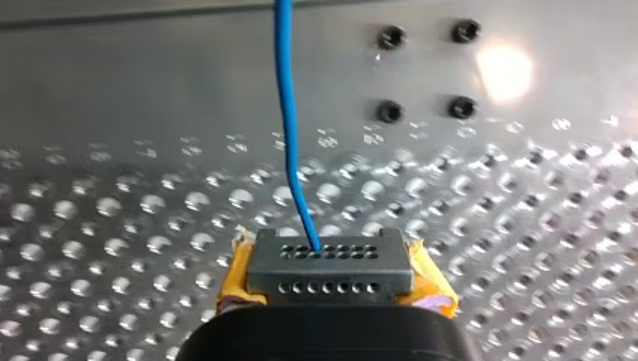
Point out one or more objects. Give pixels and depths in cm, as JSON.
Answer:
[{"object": "black perforated block", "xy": [331, 263], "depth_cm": 11.8}]

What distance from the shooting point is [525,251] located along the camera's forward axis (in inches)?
8.38

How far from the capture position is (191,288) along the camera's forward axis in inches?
8.60

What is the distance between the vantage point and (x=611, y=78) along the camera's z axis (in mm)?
190

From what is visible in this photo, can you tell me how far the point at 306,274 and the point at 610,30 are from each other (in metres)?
0.17

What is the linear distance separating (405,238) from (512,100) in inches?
2.99

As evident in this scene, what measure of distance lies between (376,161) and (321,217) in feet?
0.12

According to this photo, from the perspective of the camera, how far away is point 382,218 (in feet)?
0.68

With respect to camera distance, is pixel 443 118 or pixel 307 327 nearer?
pixel 307 327

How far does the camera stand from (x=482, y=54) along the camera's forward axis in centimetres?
18.8

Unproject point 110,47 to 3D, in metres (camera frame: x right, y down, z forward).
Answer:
(-0.087, -0.060, 0.187)

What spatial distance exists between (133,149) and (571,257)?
0.21 metres

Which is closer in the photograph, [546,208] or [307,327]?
[307,327]

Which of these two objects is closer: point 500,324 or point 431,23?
point 431,23

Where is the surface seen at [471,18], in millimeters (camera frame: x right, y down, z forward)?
(61, -70, 184)

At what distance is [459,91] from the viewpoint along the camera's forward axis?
0.630 ft

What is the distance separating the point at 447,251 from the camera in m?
0.21

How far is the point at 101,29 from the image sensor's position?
0.18 m
